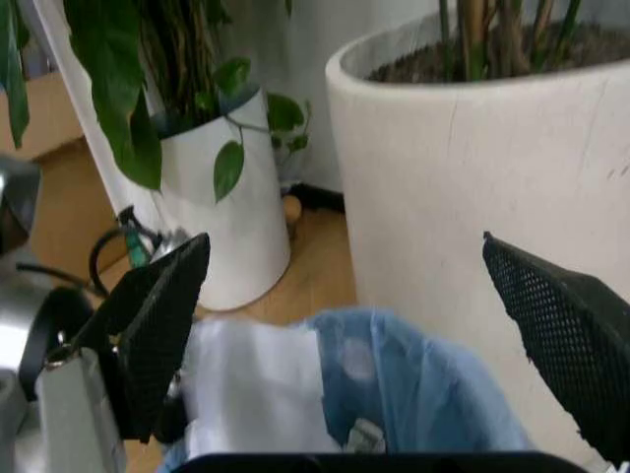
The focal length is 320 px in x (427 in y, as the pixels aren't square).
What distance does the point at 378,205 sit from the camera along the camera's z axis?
0.393m

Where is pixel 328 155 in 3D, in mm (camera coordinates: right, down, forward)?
(67, -233, 1196)

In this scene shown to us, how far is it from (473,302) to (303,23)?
2.967ft

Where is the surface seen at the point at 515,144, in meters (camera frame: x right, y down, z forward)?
(0.176, -0.061, 0.272)

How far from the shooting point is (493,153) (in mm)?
283

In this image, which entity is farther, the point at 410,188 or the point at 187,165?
the point at 187,165

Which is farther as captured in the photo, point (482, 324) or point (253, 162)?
point (253, 162)

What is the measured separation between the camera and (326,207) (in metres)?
1.313

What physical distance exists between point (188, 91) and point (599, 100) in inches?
31.20

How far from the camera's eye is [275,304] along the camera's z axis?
99.9 cm

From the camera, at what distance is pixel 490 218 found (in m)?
0.308

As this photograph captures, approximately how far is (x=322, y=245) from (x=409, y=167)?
0.818 metres

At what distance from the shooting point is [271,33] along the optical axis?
3.629 feet

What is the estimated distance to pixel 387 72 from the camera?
0.538 meters

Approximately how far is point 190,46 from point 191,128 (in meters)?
0.145

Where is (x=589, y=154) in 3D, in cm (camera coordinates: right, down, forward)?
(22.8, -5.2, 25.8)

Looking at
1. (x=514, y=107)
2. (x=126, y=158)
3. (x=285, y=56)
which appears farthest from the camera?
(x=285, y=56)

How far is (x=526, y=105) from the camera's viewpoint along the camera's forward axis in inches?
10.21

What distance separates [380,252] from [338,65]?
20.0 centimetres

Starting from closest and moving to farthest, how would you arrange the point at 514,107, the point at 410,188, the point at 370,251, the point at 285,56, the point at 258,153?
the point at 514,107 → the point at 410,188 → the point at 370,251 → the point at 258,153 → the point at 285,56

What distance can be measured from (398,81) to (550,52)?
0.200 metres

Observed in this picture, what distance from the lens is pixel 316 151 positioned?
1221mm

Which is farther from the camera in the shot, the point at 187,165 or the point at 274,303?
the point at 274,303
